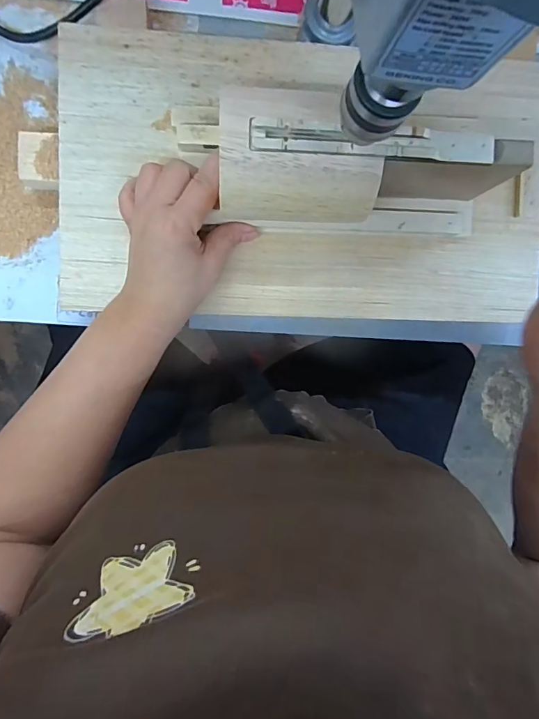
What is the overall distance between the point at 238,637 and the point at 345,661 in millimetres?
38

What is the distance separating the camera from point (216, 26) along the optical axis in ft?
1.135

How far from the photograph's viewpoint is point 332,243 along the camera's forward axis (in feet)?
1.090

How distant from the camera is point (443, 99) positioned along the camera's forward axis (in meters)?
0.328

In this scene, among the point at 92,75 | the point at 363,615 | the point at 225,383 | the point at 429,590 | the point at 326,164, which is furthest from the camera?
the point at 225,383

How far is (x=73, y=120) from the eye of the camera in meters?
0.312

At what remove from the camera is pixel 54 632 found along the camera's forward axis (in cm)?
16.5

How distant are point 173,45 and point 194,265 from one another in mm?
177

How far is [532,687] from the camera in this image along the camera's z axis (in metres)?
0.160

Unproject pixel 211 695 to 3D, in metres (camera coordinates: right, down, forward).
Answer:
(-0.018, 0.106, 0.137)

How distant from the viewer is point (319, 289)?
338 millimetres

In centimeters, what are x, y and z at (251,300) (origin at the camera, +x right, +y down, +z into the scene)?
(-1.4, -4.7, 33.5)

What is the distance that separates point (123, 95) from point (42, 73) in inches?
3.24

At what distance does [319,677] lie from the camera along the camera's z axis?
0.143 m

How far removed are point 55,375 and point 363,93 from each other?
252 mm

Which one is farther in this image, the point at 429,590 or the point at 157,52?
the point at 157,52

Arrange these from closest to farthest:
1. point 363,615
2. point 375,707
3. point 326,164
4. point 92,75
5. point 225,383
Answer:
point 375,707, point 363,615, point 326,164, point 92,75, point 225,383

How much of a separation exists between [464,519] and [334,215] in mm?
197

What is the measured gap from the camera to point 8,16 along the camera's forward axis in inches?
12.92

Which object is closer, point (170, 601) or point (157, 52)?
point (170, 601)

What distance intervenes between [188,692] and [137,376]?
192 millimetres

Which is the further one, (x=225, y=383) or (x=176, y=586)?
(x=225, y=383)

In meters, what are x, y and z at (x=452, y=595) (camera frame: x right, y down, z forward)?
(0.078, 0.100, 0.183)
